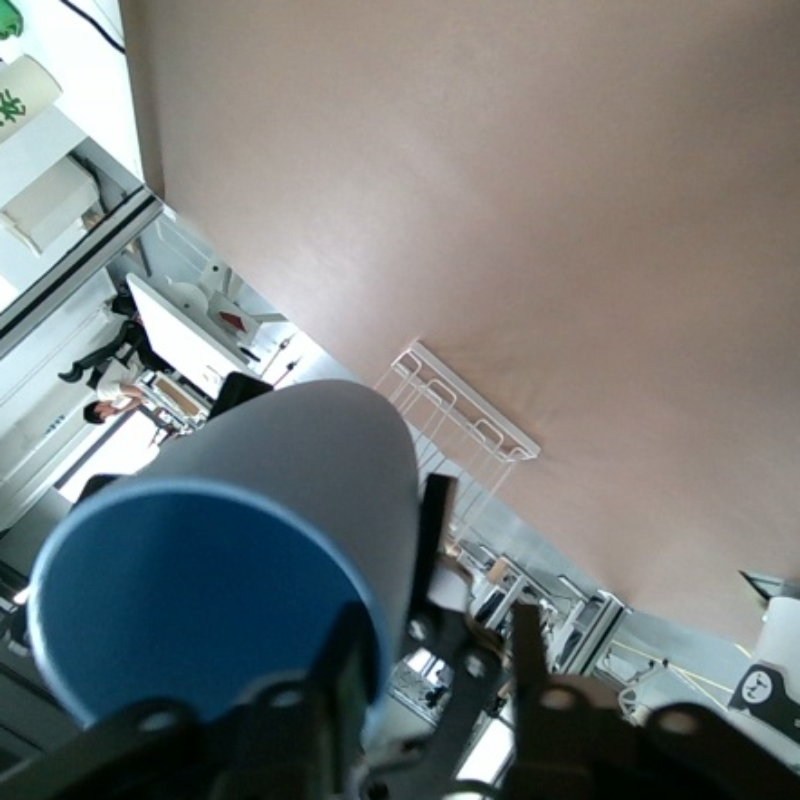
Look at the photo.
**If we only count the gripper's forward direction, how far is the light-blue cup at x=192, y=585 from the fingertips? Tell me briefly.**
Still 3.0 centimeters.

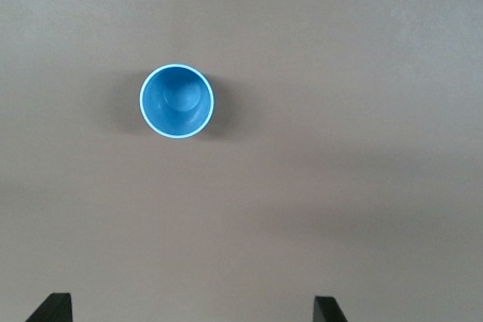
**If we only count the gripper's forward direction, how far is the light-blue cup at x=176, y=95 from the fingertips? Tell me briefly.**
Still 38.7 centimeters.

